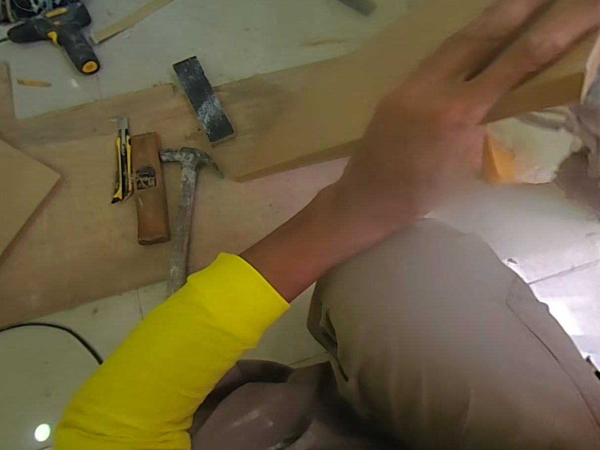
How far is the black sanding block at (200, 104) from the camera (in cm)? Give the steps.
Opposite edges: (183, 60), (223, 140)
Real size parallel to the image plane ≈ 19.9 cm
Size in pixels = √((223 − 183)² + (140 − 60)²) = 89 px
Focal length ≈ 340 px
Distance = focal length × real size / size in pixels = 340 × 19.9 / 89 = 76.0 cm
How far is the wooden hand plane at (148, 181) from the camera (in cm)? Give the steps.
Opposite edges: (142, 134), (155, 243)
Real size parallel to the image plane ≈ 22.4 cm
Size in pixels = √((155 − 142)² + (243 − 134)²) = 110 px
Distance = focal length × real size / size in pixels = 340 × 22.4 / 110 = 69.2 cm
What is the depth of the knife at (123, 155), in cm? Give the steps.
Opposite edges: (126, 117), (120, 201)
Real size parallel to the image plane ≈ 17.8 cm
Size in pixels = √((126 − 120)² + (201 − 117)²) = 84 px
Distance = focal length × real size / size in pixels = 340 × 17.8 / 84 = 72.0 cm
